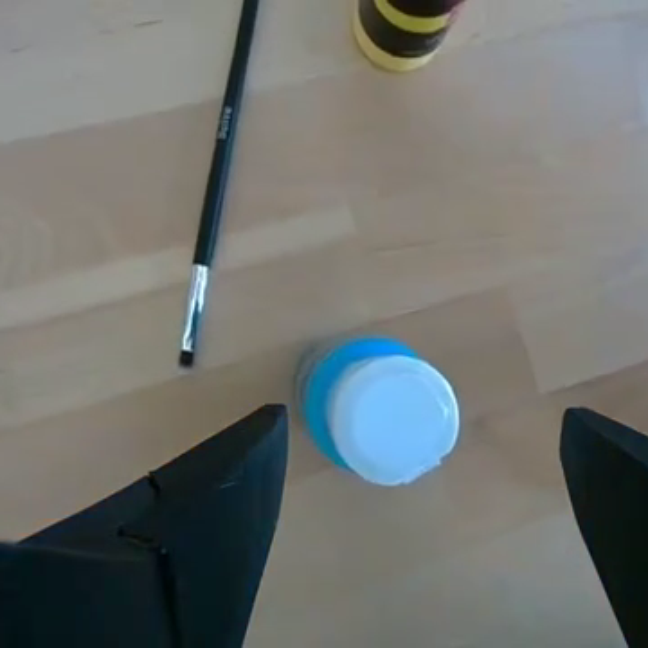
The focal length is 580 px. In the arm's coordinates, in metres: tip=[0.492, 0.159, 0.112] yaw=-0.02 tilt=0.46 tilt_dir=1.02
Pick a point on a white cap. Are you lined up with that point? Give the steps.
White cap: at (393, 407)
Spot straight below the gripper: (405, 424)
Offset right in the image ≈ -0.002 m
Offset up in the image ≈ 0.004 m
Image right, in the arm's axes = (cos(yaw), sin(yaw)) = (cos(-0.02), sin(-0.02)) = (1.000, -0.020)
Image up, in the arm's axes = (-sin(yaw), cos(yaw)) = (0.020, 1.000)
Move = offset right * image right + offset up * image up = -0.002 * (1.000, -0.020) + 0.004 * (0.020, 1.000) = (-0.002, 0.004) m
Goal = tip + move = (0.492, 0.159) + (-0.002, 0.004) = (0.490, 0.163) m
Distance to move = sqrt((-0.002)^2 + 0.004^2) = 0.004 m
Lined up (within 0.02 m)? 0.004 < 0.02, so yes
